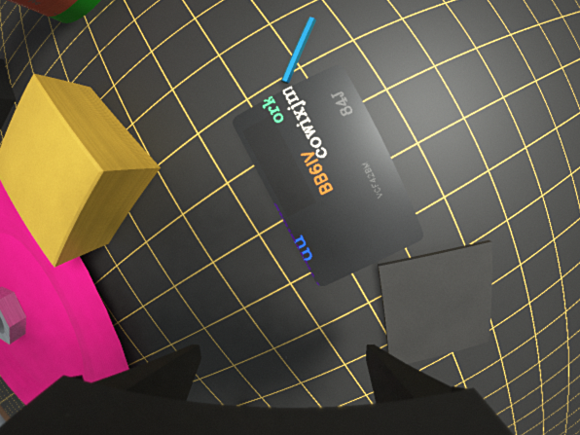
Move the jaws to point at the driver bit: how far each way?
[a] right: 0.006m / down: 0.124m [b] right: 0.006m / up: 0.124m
[b] right: 0.006m / up: 0.124m
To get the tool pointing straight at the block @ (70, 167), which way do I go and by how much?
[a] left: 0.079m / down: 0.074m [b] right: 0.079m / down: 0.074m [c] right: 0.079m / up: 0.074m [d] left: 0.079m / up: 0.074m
[d] left: 0.079m / up: 0.074m
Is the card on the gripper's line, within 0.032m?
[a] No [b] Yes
[a] No
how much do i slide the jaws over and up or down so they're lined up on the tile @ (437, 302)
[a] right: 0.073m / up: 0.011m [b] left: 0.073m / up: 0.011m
[a] right: 0.073m / up: 0.011m
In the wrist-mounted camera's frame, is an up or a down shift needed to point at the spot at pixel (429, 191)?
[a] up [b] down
[a] up
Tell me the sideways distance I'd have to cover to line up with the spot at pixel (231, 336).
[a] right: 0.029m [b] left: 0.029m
[b] left: 0.029m
